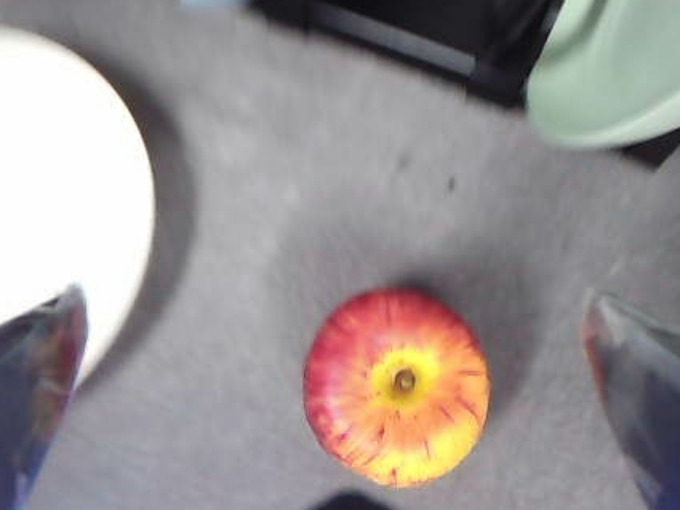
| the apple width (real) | 6cm. |
